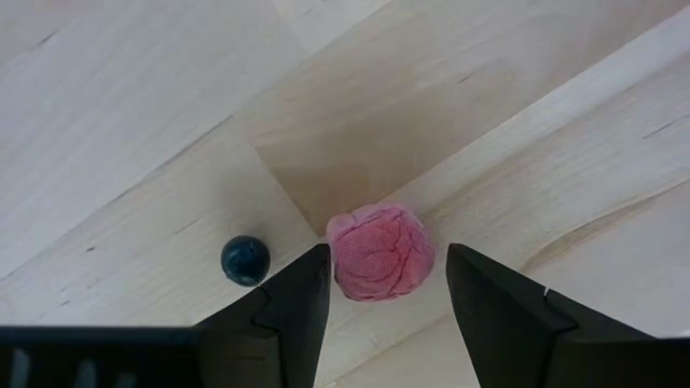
> Looking at this photo, what's the depth of point 92,299 (cm)?
11.9
> From this vantage point, how far off is point 350,178 (cm)?
11.2
> Checking: how far is point 220,246 from my camera right now (cm)?
11.6
> Estimate depth: point 369,207. Answer in cm.
11.0
> Compute the depth of point 602,153 in camera coordinates. Answer in cm.
11.1
> What is the distance between point 602,153 and point 84,67, measured point to point (cm)?
16.4
> How far away from the viewer does point 278,58 sit (cm)?
10.5
